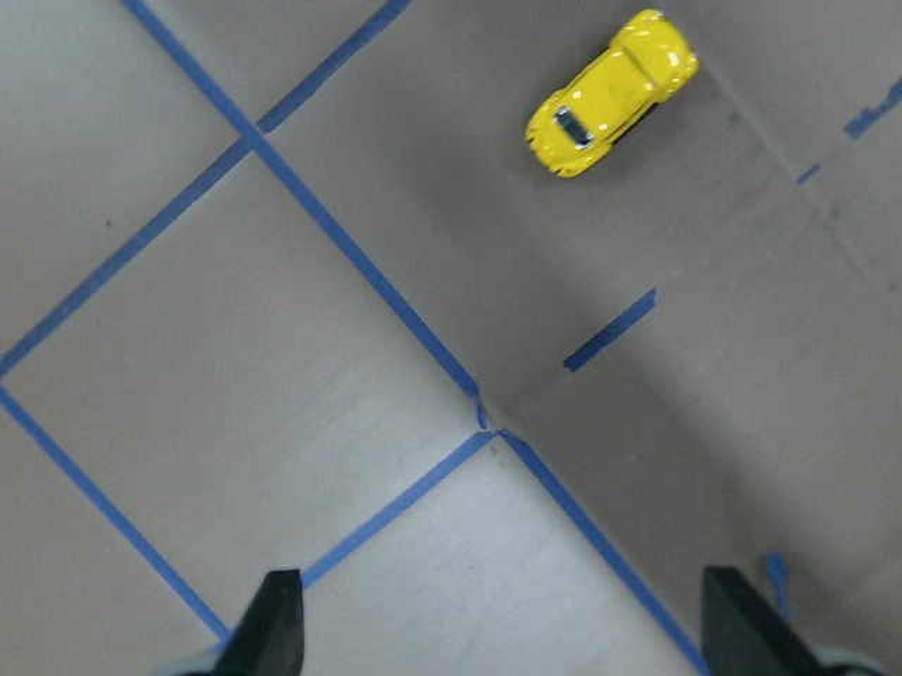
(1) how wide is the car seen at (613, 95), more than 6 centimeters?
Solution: no
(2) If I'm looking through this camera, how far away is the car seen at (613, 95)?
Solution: around 38 centimeters
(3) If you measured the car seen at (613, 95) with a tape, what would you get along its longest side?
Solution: around 11 centimeters
